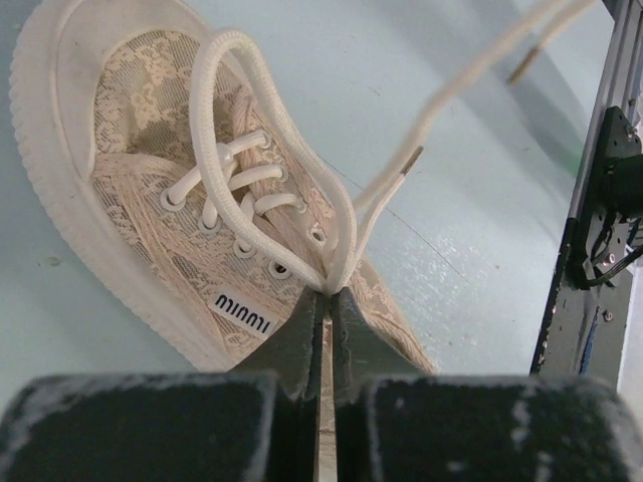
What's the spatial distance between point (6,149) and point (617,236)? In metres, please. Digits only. 0.488
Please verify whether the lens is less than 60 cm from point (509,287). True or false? true
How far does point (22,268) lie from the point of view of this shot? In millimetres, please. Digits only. 175
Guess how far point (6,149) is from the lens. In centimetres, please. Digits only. 17.7
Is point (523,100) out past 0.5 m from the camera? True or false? false
